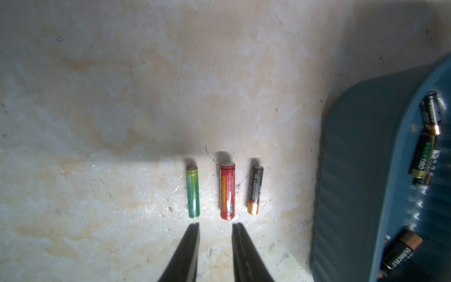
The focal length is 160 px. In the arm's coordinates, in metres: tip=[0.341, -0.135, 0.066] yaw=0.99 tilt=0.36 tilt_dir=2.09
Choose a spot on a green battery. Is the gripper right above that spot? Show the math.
Green battery: at (192, 193)
Going straight down, the gripper lands at: (210, 191)
Gap right in the image ≈ -0.017 m
Gap up in the image ≈ 0.003 m
Image right, in the arm's axes = (cos(yaw), sin(yaw)) = (cos(0.99), sin(0.99)) = (0.549, 0.836)
Image up, in the arm's axes = (-sin(yaw), cos(yaw)) = (-0.836, 0.549)
Move = gap right · image right + gap up · image up = -0.017 · (0.549, 0.836) + 0.003 · (-0.836, 0.549) = (-0.012, -0.013) m
Goal = tip + move = (0.341, -0.135) + (-0.012, -0.013) = (0.329, -0.148) m
Distance to move = √((-0.012)² + (-0.013)²) = 0.018 m
Lined up (within 0.02 m)? 0.018 < 0.02, so yes
